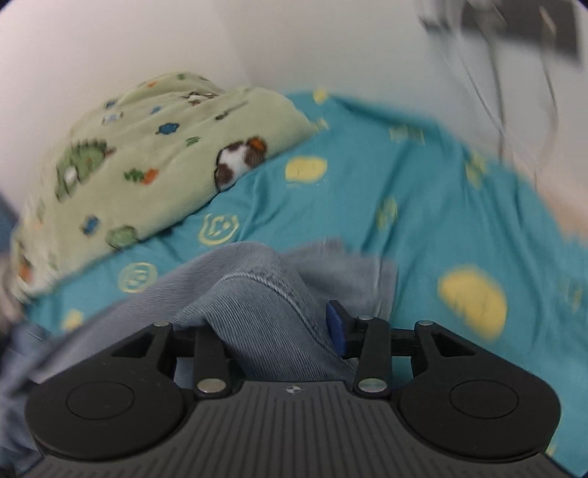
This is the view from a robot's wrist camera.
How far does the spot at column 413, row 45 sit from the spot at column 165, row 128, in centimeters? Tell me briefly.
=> About 53.1 centimetres apart.
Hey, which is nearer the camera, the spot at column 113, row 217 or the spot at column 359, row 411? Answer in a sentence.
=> The spot at column 359, row 411 is closer.
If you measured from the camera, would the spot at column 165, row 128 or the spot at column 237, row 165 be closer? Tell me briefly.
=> the spot at column 237, row 165
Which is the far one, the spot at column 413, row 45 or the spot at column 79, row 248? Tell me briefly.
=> The spot at column 79, row 248.
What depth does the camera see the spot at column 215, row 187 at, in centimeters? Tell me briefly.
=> About 41.9 centimetres from the camera.
